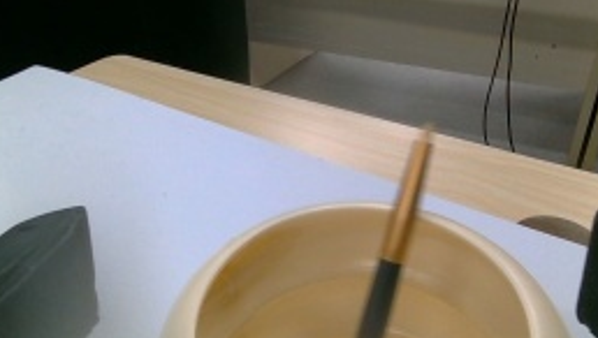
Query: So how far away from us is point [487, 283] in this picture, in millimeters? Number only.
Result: 130
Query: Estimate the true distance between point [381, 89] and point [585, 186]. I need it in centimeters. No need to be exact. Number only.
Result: 151
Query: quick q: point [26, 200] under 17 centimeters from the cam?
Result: no
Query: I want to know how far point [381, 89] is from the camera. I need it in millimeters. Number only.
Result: 1815
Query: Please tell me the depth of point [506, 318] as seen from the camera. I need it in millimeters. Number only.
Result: 121
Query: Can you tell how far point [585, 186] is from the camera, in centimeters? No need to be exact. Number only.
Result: 34
